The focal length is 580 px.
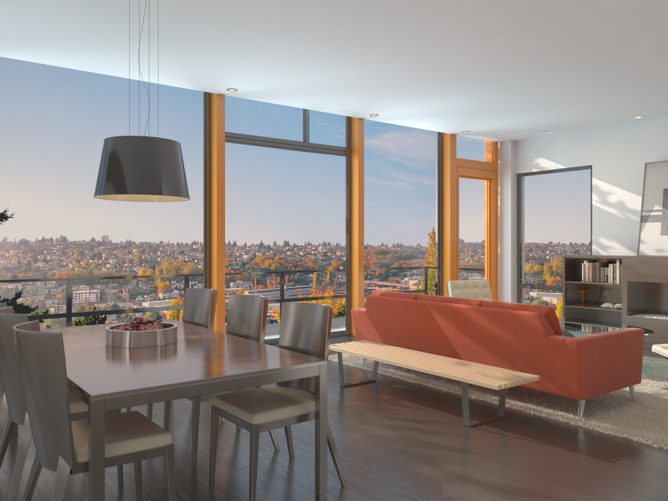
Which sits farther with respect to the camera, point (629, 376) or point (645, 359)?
point (645, 359)

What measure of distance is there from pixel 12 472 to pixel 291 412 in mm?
1729

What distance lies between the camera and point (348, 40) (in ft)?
17.0

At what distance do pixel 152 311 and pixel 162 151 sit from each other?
12.2 ft

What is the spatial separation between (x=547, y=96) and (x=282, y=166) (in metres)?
3.47

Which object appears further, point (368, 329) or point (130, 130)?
point (130, 130)

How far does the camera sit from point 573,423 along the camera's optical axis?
4.22 meters

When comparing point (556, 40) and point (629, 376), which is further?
point (556, 40)

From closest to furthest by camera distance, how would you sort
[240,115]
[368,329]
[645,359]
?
[368,329] < [645,359] < [240,115]

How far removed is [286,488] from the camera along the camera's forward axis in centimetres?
312

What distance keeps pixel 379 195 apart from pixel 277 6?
15.3 ft

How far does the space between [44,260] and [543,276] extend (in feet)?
25.0

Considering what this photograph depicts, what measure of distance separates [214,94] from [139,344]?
4396 millimetres

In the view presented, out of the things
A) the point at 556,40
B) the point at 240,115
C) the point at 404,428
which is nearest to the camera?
the point at 404,428

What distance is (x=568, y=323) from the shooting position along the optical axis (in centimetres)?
631

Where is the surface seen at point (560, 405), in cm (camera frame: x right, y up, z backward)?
(180, -127, -459)

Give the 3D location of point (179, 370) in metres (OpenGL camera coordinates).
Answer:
(-0.74, -0.60, -2.77)

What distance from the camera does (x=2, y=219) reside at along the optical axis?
5.80m

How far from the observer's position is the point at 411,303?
17.7 feet

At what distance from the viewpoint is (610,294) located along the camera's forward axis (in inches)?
342

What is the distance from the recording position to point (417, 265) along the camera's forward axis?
30.6ft

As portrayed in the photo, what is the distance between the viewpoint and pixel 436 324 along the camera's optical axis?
520 centimetres

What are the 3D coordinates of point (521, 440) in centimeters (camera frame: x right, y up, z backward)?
(126, -131, -390)
